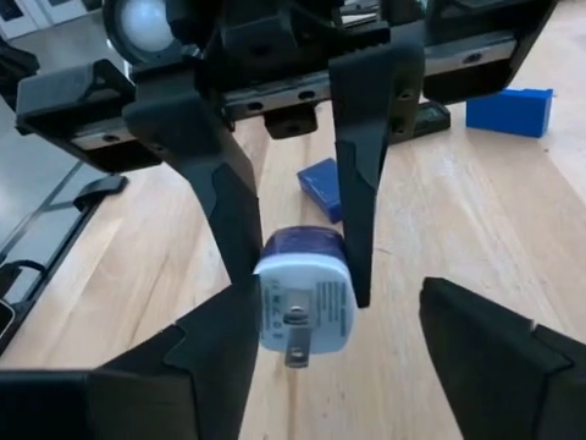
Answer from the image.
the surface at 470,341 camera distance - 8 cm
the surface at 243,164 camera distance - 15 cm
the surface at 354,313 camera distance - 11 cm
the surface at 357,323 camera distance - 23 cm
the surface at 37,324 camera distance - 31 cm
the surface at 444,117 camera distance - 35 cm
